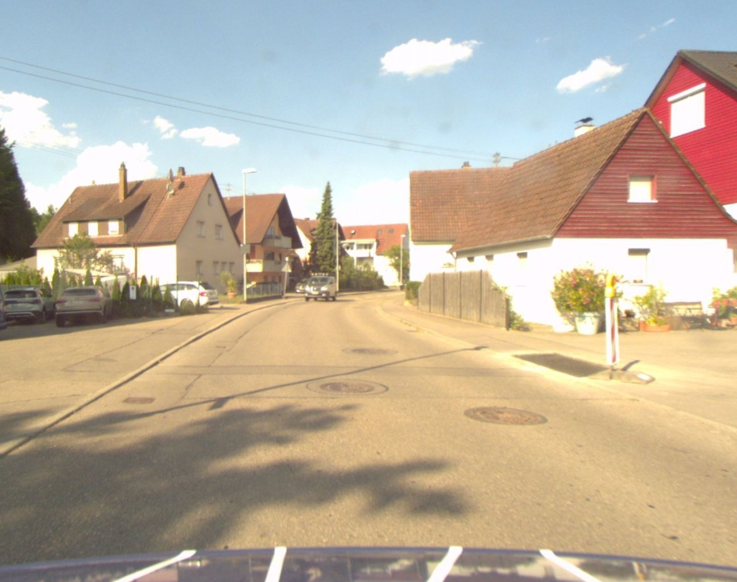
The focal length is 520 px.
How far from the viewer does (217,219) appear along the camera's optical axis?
38.4 m

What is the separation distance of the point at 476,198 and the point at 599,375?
30.8 meters

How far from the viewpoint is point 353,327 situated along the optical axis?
2047 centimetres

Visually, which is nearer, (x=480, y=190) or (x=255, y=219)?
(x=480, y=190)

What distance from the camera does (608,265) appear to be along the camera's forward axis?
17976 mm

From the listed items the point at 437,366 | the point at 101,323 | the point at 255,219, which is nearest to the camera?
the point at 437,366

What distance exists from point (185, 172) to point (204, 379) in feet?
111

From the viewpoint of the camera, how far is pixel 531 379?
10.1 meters

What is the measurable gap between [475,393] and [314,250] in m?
53.7

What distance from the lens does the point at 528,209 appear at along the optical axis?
2099 cm

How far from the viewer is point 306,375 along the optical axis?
9.57 meters

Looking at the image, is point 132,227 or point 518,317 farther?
point 132,227

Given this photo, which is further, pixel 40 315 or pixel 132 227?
pixel 132 227

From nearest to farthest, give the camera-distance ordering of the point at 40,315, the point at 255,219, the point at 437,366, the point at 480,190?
the point at 437,366 < the point at 40,315 < the point at 480,190 < the point at 255,219

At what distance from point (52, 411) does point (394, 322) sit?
56.7 ft

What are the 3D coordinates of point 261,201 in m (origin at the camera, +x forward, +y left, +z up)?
(56.44, 12.28, 10.00)

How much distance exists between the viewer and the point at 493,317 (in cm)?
1743

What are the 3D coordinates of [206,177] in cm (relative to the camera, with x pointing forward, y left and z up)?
(3739, 1241, 855)

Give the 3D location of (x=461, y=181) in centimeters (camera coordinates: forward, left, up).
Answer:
(4094, -655, 827)

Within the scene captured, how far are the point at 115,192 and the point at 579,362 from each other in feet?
124

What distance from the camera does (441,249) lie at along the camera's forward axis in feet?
122

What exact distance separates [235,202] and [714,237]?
155 feet

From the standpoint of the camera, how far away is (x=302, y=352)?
12749 millimetres
